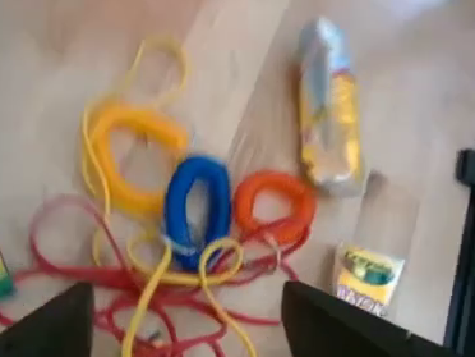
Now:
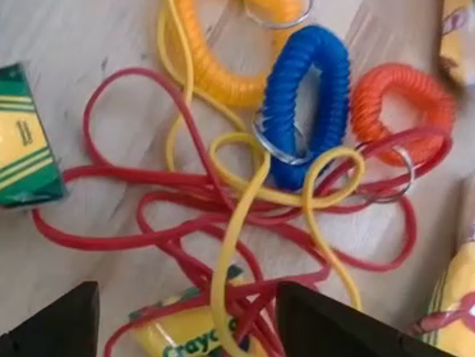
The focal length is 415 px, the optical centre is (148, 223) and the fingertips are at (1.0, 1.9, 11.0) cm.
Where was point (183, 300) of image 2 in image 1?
out of view
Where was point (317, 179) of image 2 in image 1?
[208, 264]
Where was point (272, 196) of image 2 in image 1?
[175, 279]
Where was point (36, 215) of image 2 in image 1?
out of view
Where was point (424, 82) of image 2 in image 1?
[288, 182]
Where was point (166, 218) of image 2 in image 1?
[99, 301]
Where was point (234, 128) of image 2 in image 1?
[144, 229]
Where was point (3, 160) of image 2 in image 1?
out of view
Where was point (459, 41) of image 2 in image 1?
[311, 151]
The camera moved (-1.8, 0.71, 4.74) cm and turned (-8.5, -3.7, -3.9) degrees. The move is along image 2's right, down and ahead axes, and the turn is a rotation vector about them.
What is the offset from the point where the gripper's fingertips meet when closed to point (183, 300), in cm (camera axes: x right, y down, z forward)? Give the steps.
Match in image 1: out of view, so can't triangulate
Depth by eye ~ 11.8 cm
Right of the camera = (x - centre x) * depth / focal length = (183 - 148) * 11.8 / 415 = 1.0 cm
Down from the camera = (y - centre y) * depth / focal length = (300 - 223) * 11.8 / 415 = 2.2 cm
Offset = (right, down, depth) - fingertips = (1.0, 2.2, 11.8) - (1.0, 1.9, 11.0) = (0.0, 0.3, 0.8) cm
Would the fingertips close on that exact spot? maybe
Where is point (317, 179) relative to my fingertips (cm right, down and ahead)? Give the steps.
Match in image 1: (208, 264)
Lens distortion: small
Without the rotation = (208, 264) rotated by (8.5, 3.7, 3.9) degrees = (234, 207)
Shift in x = 234 - 317 = -83 px
Pixels from centre = 234 - 148 = 86 px
Depth = (focal length * move right - pixels from centre * move ahead) / shift = (415 * (-1.8) - 86 * 4.74) / (-83) = (-747 - 407.64) / (-83) = -1154.64 / (-83) = 13.9 cm
Right of the camera = (x - centre x) * depth / focal length = (317 - 148) * 13.9 / 415 = 5.7 cm
Down from the camera = (y - centre y) * depth / focal length = (179 - 223) * 13.9 / 415 = -1.5 cm
Offset = (right, down, depth) - fingertips = (5.7, -1.5, 13.9) - (1.0, 1.9, 11.0) = (4.7, -3.4, 2.9) cm
Would the fingertips close on that exact spot? no
